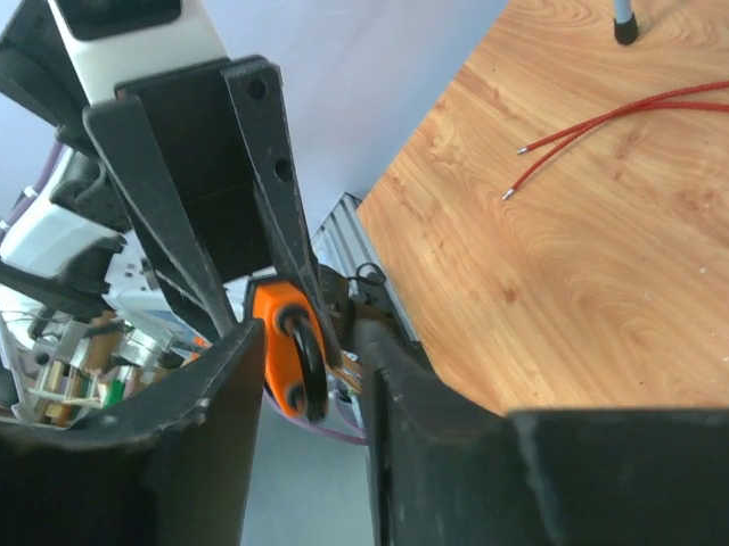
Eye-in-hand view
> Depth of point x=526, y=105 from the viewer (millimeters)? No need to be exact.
565 mm
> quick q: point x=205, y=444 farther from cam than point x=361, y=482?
no
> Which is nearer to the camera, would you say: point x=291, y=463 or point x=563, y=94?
point x=563, y=94
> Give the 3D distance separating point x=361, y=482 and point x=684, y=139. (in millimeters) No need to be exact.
457 mm
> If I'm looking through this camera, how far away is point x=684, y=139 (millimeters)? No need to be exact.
407 mm
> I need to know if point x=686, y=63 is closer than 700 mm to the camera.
yes
